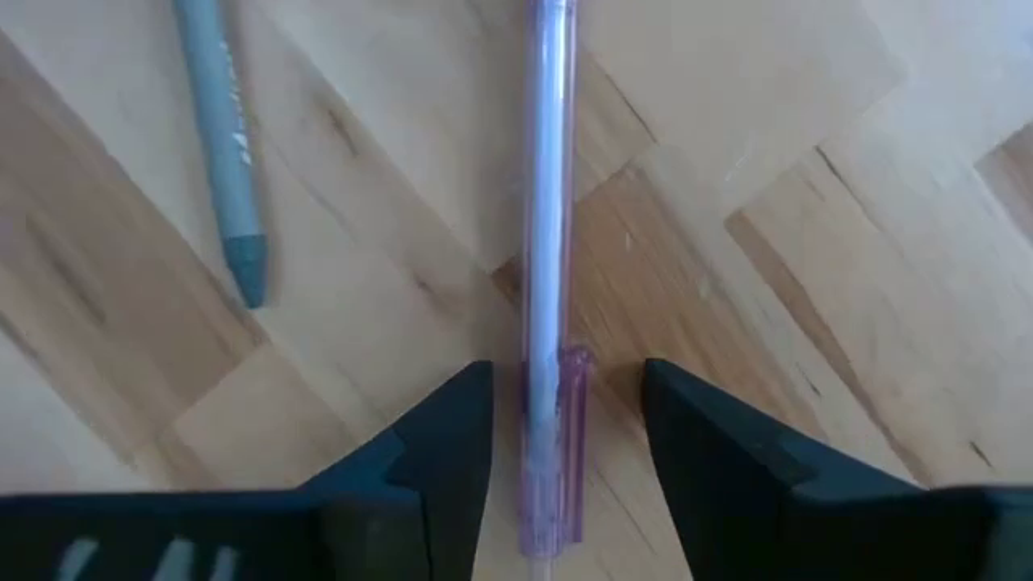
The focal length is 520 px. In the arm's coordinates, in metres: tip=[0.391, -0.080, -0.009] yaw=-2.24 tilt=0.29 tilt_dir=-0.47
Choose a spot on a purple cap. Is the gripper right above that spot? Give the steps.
Purple cap: pixel (572, 460)
Spot straight below the gripper: (576, 379)
Error right in the picture ~ -0.001 m
Error up in the picture ~ -0.017 m
Picture right, in the arm's axes = (cos(yaw), sin(yaw)) = (cos(-2.24), sin(-2.24)) = (-0.620, -0.784)
Picture up, in the arm's axes = (-sin(yaw), cos(yaw)) = (0.784, -0.620)
Move = error right * picture right + error up * picture up = -0.001 * (-0.620, -0.784) + (-0.017) * (0.784, -0.620) = (-0.013, 0.011) m
Goal = tip + move = (0.391, -0.080) + (-0.013, 0.011) = (0.378, -0.069) m
Distance to move = sqrt((-0.013)**2 + 0.011**2) = 0.017 m
Lined up (within 0.02 m)? 0.017 < 0.02, so yes
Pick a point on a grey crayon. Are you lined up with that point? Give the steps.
Grey crayon: pixel (223, 146)
Spot straight below the gripper: (576, 379)
Error right in the picture ~ -0.070 m
Error up in the picture ~ 0.047 m
Picture right, in the arm's axes = (cos(yaw), sin(yaw)) = (cos(-2.24), sin(-2.24)) = (-0.620, -0.784)
Picture up, in the arm's axes = (-sin(yaw), cos(yaw)) = (0.784, -0.620)
Move = error right * picture right + error up * picture up = -0.070 * (-0.620, -0.784) + 0.047 * (0.784, -0.620) = (0.080, 0.026) m
Goal = tip + move = (0.391, -0.080) + (0.080, 0.026) = (0.471, -0.054) m
Distance to move = sqrt(0.080**2 + 0.026**2) = 0.084 m
Lined up (within 0.02 m)? 0.084 >= 0.02, so no
